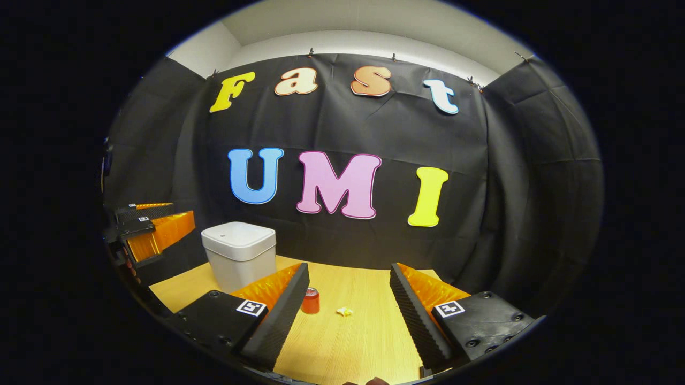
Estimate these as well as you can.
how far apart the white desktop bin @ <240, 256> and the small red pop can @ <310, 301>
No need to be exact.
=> About 23 cm.
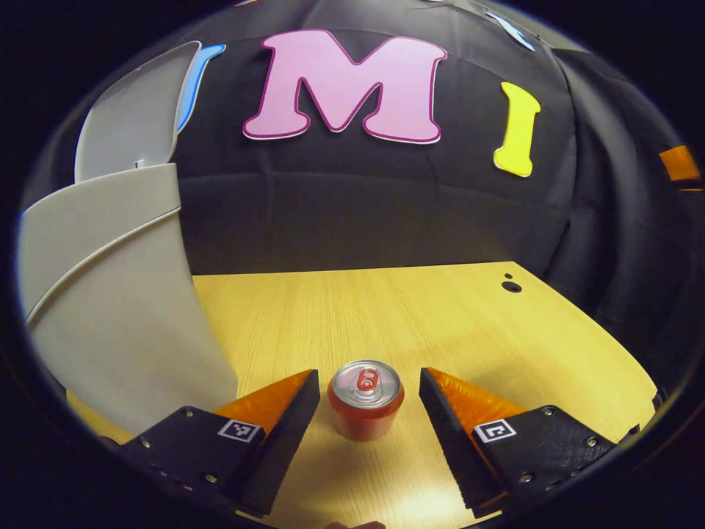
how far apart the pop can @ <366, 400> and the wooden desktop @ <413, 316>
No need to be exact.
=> About 28 cm.
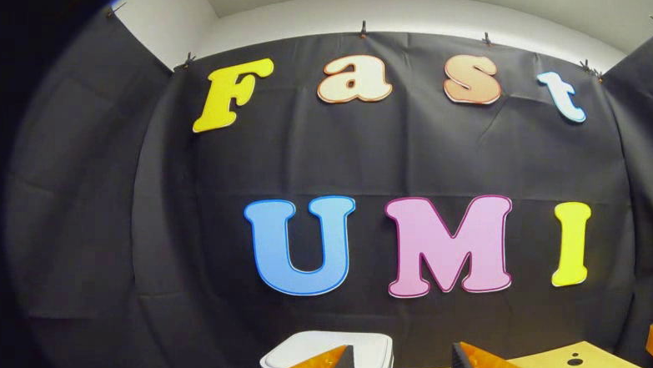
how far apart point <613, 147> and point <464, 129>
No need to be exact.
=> About 62 cm.
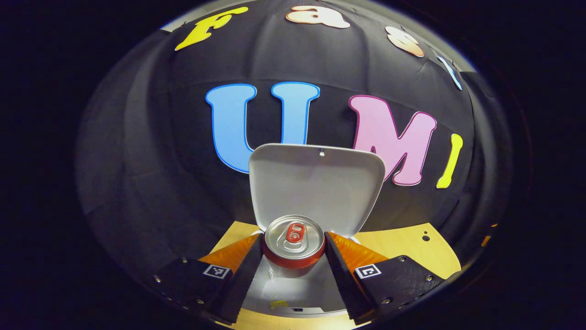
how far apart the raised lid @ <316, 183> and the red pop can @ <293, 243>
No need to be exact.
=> About 10 cm.
